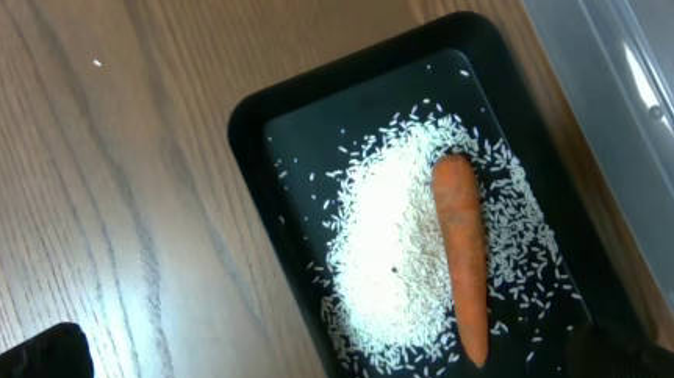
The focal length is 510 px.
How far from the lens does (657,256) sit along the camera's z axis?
333mm

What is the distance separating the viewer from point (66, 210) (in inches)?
13.27

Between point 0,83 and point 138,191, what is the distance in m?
0.124

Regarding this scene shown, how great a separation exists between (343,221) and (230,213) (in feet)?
0.250

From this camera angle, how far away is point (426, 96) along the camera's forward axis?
35.8cm

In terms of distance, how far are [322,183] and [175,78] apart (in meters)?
0.126

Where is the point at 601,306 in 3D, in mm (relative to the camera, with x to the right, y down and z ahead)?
(178, 80, 347)

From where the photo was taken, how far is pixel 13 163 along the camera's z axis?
338 mm

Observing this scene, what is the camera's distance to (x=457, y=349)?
0.342 m

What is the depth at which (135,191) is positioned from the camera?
1.119 feet

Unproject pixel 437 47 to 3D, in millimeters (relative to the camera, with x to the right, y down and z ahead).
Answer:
(71, -101, 359)

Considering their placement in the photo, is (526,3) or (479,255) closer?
(479,255)

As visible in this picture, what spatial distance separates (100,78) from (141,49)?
35 millimetres

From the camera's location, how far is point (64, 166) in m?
0.340

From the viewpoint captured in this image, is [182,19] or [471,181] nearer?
[471,181]

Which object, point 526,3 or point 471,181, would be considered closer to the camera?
point 471,181

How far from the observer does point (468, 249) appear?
1.077ft

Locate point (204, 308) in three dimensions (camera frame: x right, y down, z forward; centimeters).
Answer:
(-8.8, 7.9, 33.7)

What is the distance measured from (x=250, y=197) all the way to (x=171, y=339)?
106mm

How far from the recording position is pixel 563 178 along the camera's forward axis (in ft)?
1.143

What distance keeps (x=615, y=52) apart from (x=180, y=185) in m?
0.282
